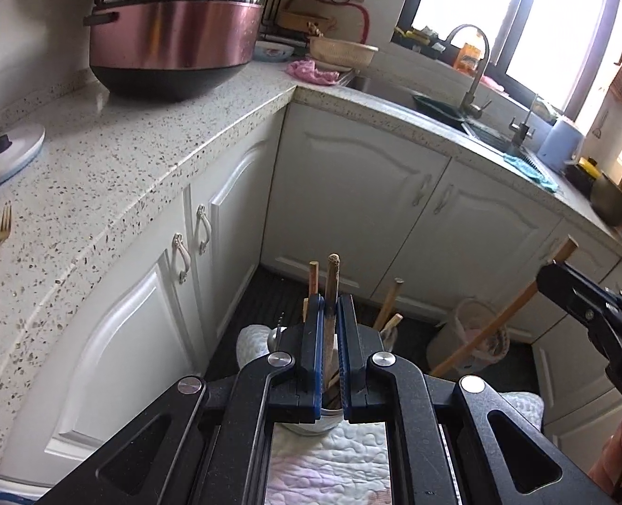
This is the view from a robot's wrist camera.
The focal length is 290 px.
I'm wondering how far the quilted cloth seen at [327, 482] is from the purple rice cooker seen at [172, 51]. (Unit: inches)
25.4 inches
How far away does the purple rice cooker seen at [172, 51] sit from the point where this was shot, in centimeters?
31.0 centimeters
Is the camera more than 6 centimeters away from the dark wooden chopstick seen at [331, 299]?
yes
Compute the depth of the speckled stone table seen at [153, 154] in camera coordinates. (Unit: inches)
11.6 inches
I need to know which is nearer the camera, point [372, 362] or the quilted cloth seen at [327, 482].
point [372, 362]
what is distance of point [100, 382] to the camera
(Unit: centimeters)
26.2 centimeters
